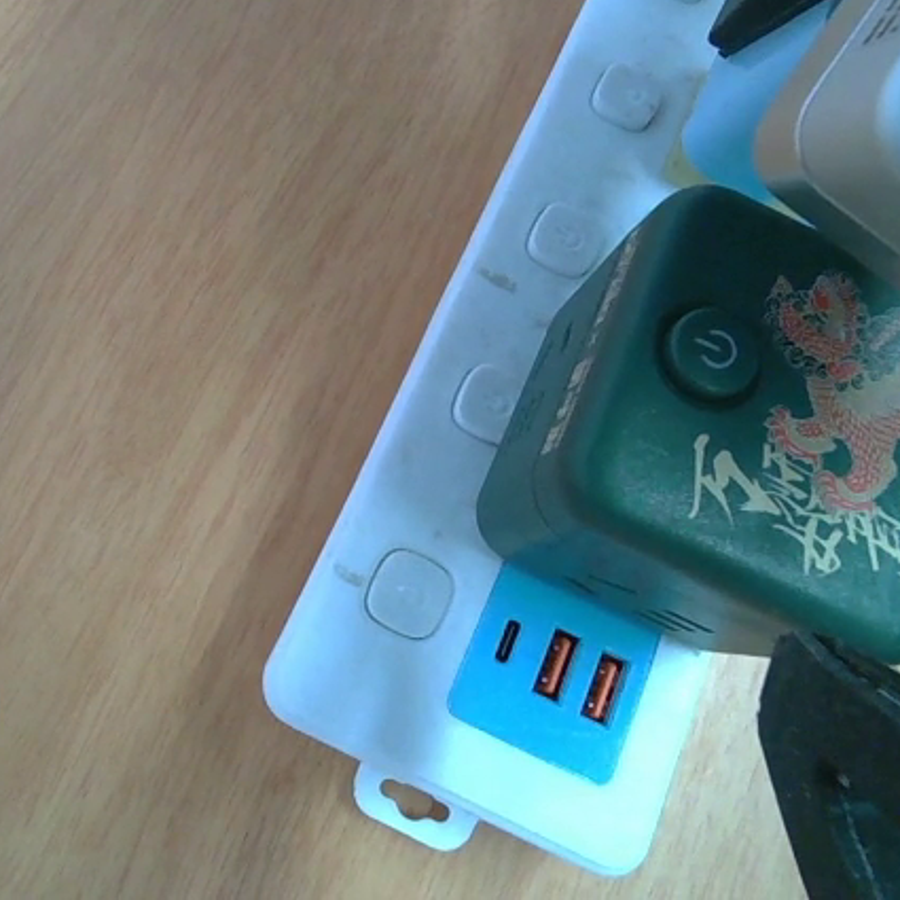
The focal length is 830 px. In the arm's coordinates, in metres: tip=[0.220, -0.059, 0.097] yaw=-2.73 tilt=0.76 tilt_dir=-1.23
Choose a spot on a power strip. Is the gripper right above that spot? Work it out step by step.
Power strip: at (369, 651)
Going straight down, the gripper lands at: (354, 665)
Offset right in the image ≈ 0.002 m
Offset up in the image ≈ 0.002 m
Image right, in the arm's axes = (cos(yaw), sin(yaw)) = (cos(-2.73), sin(-2.73)) = (-0.916, -0.400)
Image up, in the arm's axes = (-sin(yaw), cos(yaw)) = (0.400, -0.916)
Move = offset right * image right + offset up * image up = 0.002 * (-0.916, -0.400) + 0.002 * (0.400, -0.916) = (-0.001, -0.003) m
Goal = tip + move = (0.220, -0.059) + (-0.001, -0.003) = (0.219, -0.062) m
Length of the move = sqrt((-0.001)^2 + (-0.003)^2) = 0.003 m
Lined up (within 0.02 m)? 0.003 < 0.02, so yes
